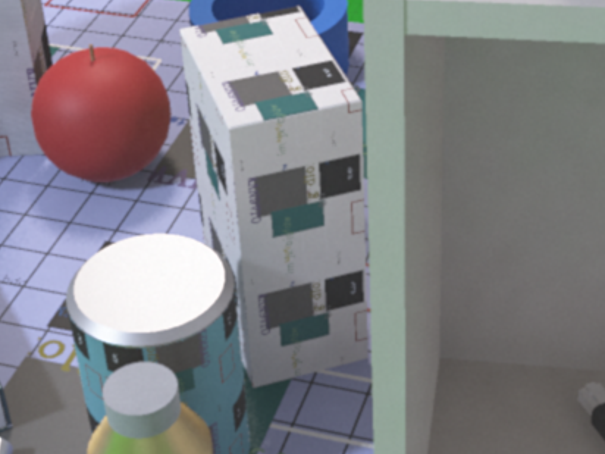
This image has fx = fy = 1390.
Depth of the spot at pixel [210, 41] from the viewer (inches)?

Looks like 26.5 inches.

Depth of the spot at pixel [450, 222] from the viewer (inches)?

Looks like 25.7 inches.

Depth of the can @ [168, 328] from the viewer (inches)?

Looks like 23.2 inches.

